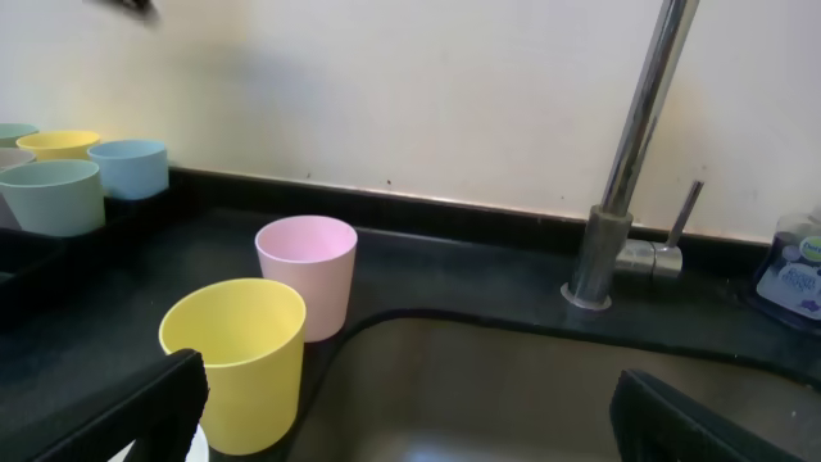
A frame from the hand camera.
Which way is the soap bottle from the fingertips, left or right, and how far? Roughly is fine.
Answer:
Approximately 32 cm to the right.
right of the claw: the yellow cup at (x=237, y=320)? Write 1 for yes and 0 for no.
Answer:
0
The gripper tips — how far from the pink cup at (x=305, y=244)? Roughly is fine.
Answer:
25 cm in a straight line.
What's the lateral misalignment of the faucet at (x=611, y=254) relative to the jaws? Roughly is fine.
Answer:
Something like 15 cm to the right.
